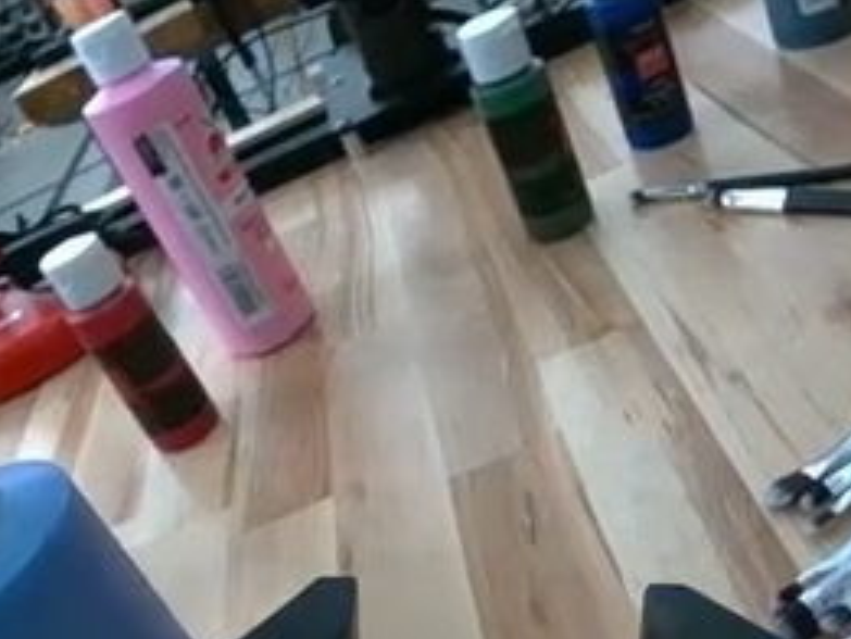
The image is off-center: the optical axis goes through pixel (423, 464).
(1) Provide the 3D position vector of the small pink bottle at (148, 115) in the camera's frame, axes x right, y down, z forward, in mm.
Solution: (-117, -149, 451)
